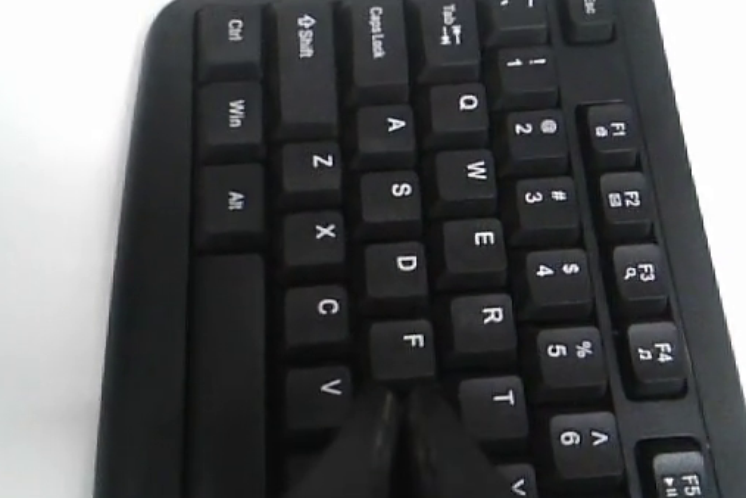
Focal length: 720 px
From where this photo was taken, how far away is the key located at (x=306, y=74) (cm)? 18.6 cm.
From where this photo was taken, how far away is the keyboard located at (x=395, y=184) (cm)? 17.6 cm.
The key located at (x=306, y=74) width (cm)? Around 1.5 cm across.
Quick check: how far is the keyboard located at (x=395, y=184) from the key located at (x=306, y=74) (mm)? Best guess: 38 mm.
